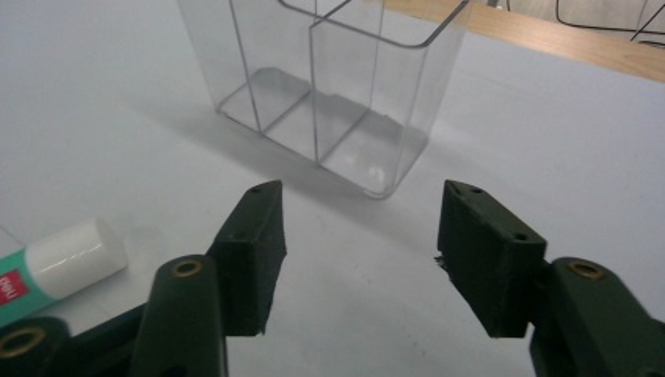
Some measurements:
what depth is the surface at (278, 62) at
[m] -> 0.151 m
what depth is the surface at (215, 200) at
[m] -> 0.178 m
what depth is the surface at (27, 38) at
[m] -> 0.271 m
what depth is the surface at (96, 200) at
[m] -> 0.178 m
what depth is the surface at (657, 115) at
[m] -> 0.220 m
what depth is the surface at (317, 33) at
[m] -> 0.127 m
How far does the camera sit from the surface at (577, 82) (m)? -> 0.239 m
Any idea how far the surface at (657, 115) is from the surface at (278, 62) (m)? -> 0.245 m
